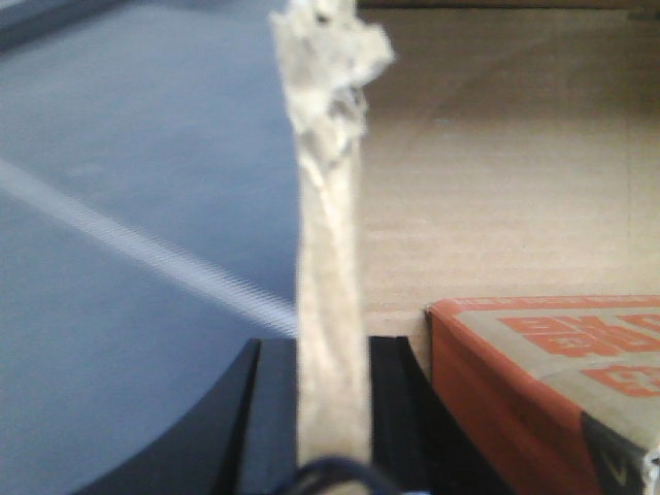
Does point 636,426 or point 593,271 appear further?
point 593,271

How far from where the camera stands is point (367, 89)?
10.46 inches

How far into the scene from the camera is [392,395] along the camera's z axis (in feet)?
0.29

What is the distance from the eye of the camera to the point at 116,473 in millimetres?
66

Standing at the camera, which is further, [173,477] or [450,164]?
[450,164]

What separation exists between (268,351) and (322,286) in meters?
0.03

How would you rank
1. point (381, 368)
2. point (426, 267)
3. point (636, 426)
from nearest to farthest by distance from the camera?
point (381, 368), point (636, 426), point (426, 267)

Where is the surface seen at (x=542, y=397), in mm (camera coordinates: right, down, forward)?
(65, 50, 148)

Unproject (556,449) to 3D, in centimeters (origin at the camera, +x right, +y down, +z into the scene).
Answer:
(6.7, 6.3, 14.3)

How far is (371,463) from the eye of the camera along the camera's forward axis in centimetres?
7.1

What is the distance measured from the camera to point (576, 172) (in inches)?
10.68

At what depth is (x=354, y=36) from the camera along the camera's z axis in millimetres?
80

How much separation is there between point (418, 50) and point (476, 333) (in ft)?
0.48

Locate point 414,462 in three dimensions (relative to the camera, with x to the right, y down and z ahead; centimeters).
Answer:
(1.4, 3.4, 7.2)

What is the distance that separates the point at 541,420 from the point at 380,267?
12.4cm

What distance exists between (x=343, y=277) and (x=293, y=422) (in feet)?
0.08

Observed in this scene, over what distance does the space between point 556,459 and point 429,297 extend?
0.12 meters

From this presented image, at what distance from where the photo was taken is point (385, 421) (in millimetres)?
80

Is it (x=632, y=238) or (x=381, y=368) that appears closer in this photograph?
(x=381, y=368)

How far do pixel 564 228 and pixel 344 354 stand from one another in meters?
0.23

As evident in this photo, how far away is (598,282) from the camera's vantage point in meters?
0.27

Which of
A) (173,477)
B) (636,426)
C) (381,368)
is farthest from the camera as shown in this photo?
(636,426)

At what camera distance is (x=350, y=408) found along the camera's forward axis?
74mm
